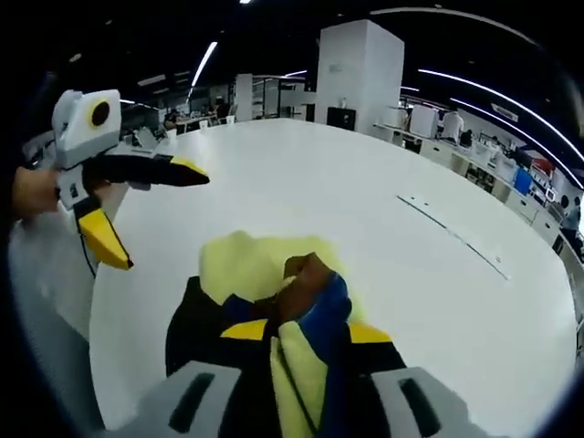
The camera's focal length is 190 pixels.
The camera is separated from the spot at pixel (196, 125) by 376 centimeters.
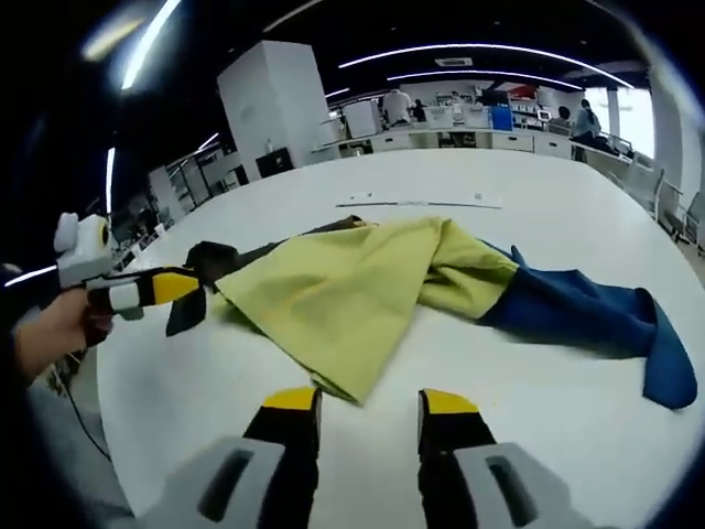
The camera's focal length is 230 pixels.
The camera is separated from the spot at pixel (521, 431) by 9 centimeters.
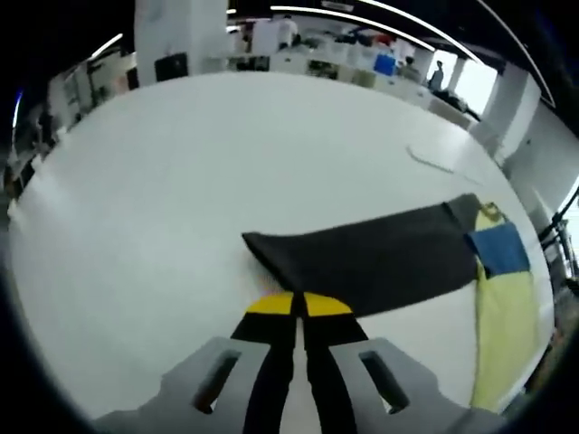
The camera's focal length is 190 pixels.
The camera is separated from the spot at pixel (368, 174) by 27 centimeters.
